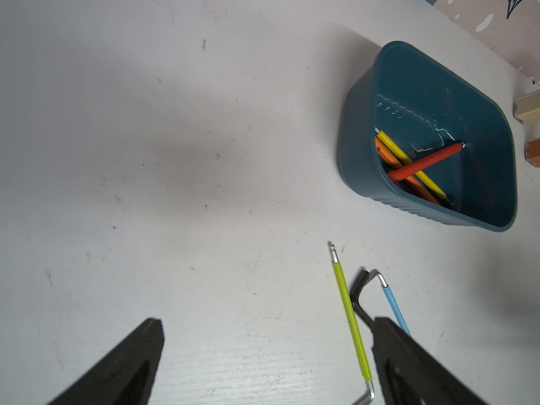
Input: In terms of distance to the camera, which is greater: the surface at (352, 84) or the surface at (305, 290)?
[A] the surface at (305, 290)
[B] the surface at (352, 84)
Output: B
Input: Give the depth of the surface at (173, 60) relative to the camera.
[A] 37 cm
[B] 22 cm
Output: B
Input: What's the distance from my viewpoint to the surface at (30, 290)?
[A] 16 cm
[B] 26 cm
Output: A
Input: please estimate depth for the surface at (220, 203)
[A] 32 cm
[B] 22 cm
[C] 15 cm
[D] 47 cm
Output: B
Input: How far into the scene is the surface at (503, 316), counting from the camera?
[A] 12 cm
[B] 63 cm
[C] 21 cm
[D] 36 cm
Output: D
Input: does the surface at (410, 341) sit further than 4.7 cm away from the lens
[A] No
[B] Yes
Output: B
